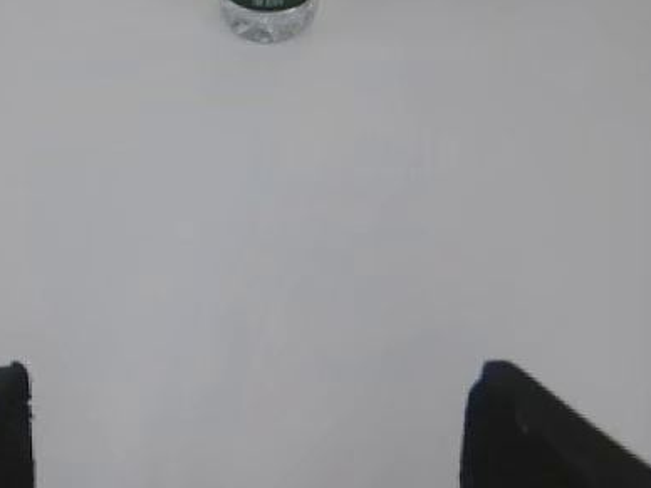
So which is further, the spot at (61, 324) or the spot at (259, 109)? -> the spot at (259, 109)
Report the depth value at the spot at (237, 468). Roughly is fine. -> 330 millimeters
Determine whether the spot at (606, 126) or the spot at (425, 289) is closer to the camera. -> the spot at (425, 289)
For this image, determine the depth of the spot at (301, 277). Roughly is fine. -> 382 millimeters
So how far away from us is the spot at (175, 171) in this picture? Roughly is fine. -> 412 millimeters
